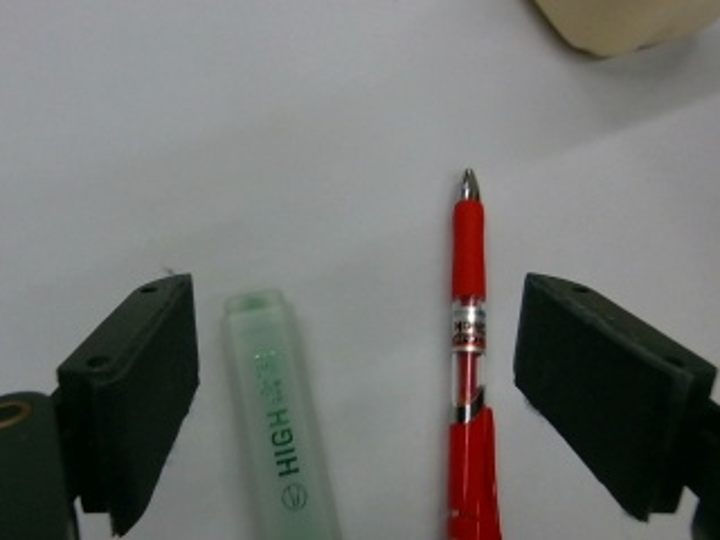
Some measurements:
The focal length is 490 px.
What's the 3D distance the red pen near column 466, row 361 to the green highlighter near column 280, row 415?
A. 13.2cm B. 6.5cm
-> B
What's the depth of the spot at pixel column 498, row 304 in this frame?
A. 40.4cm B. 27.3cm C. 18.4cm D. 59.8cm
-> C
How far away does the red pen near column 466, row 361 sit from the point where this was shot?
A. 5.6cm B. 8.1cm C. 16.7cm D. 11.7cm
-> C
